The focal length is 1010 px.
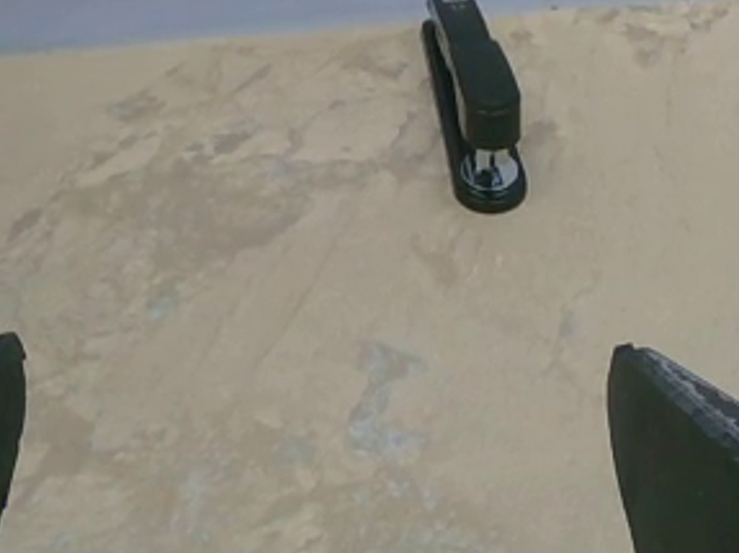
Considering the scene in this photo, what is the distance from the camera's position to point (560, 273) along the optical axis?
47.0cm

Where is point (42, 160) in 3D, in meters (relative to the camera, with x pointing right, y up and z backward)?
(-0.178, 0.063, -0.543)

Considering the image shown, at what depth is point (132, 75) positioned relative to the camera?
585 mm

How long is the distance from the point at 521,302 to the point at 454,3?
0.183 meters

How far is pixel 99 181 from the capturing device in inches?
20.88

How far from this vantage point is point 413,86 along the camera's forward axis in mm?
562

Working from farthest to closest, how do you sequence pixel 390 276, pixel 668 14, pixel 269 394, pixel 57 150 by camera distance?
1. pixel 668 14
2. pixel 57 150
3. pixel 390 276
4. pixel 269 394

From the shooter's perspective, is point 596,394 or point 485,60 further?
point 485,60

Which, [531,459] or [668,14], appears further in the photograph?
[668,14]

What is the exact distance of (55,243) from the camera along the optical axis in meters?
0.503

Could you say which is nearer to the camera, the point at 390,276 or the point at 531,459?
the point at 531,459

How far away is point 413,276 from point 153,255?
12.9 cm

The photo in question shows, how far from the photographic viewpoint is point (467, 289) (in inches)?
18.41

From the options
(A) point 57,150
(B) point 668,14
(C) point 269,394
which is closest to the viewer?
(C) point 269,394

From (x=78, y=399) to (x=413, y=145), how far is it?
214 millimetres

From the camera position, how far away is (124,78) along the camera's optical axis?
0.583 metres

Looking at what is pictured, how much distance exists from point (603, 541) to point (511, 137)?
18.7 cm

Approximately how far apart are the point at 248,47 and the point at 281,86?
45 mm

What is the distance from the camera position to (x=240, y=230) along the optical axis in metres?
0.500

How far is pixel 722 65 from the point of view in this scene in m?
0.556

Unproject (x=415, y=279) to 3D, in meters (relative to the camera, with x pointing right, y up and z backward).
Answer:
(0.022, -0.001, -0.473)

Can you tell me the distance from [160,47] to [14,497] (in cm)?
29.6

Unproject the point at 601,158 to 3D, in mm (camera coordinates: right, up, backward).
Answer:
(119, 61, -516)
